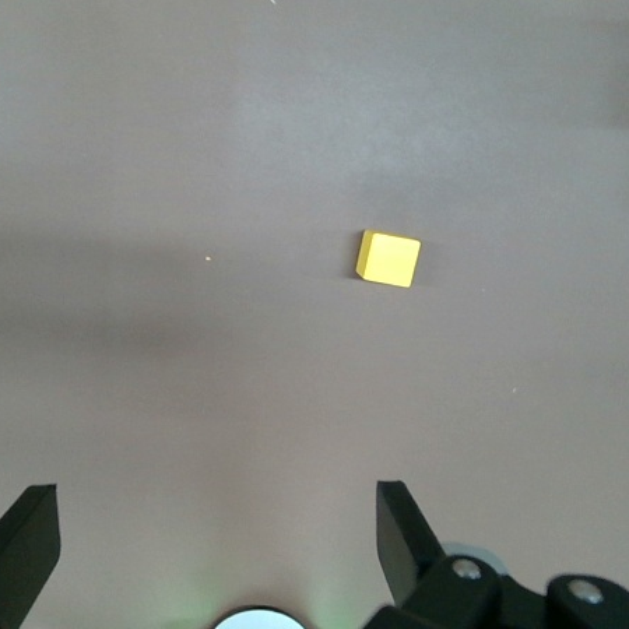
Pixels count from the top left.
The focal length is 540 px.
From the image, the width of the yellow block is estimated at 6 centimeters.
